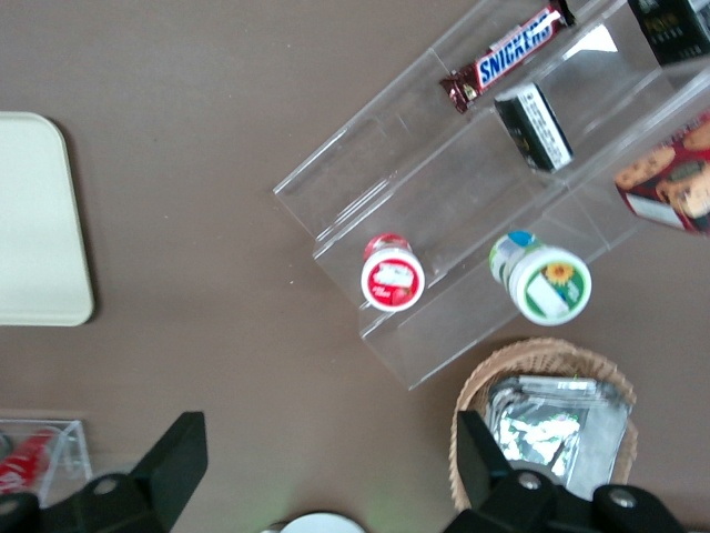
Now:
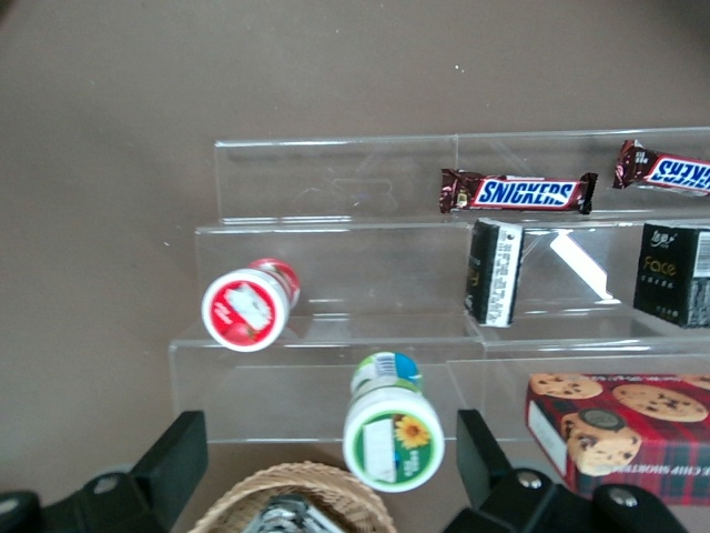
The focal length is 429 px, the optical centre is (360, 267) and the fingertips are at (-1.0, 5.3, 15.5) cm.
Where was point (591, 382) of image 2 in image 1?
[663, 151]
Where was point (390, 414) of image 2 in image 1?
[537, 272]
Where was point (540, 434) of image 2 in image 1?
[649, 213]
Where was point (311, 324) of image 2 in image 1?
[431, 261]
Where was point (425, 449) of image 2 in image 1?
[575, 276]
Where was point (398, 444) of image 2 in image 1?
[556, 286]
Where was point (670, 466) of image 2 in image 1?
out of view
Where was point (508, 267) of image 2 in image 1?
[543, 118]
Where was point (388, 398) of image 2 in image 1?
[528, 264]
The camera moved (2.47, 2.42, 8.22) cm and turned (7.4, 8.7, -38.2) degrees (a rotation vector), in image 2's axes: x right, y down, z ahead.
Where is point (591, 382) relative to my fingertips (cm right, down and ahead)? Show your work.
In image 1: (663, 151)
Lens distortion: small, but there's too little parallax to triangulate reliably
Depth by eye ≈ 29.5 cm
Right of the camera ≈ 16.1 cm
Down from the camera ≈ 8.0 cm
Offset = (right, down, depth) − fingertips = (16.1, 8.0, 29.5) − (-1.0, 5.3, 15.5) = (17.1, 2.7, 14.0) cm
Would the fingertips close on that exact spot? no
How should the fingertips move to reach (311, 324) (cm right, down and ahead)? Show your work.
In image 1: (431, 261)
Lens distortion: small
Without the rotation = (431, 261) rotated by (-7.4, -8.7, 38.2) degrees = (341, 337)
Disparity in x = 341 − 311 = 30 px
Pixels from centre = 341 − 360 = -19 px
Depth = (focal length × move right − pixels from centre × move ahead) ÷ disparity = (429 × 2.47 − (-19) × 8.22) ÷ 30 = (1059.63 − (-156.18)) ÷ 30 = 1215.81 ÷ 30 = 40.5 cm
Right of the camera = (x − centre x) × depth ÷ focal length = (311 − 360) × 40.5 ÷ 429 = -4.6 cm
Down from the camera = (y − centre y) × depth ÷ focal length = (324 − 267) × 40.5 ÷ 429 = 5.4 cm
Offset = (right, down, depth) − fingertips = (-4.6, 5.4, 40.5) − (-1.0, 5.3, 15.5) = (-3.6, 0.1, 25.0) cm
Would the fingertips close on that exact spot? no
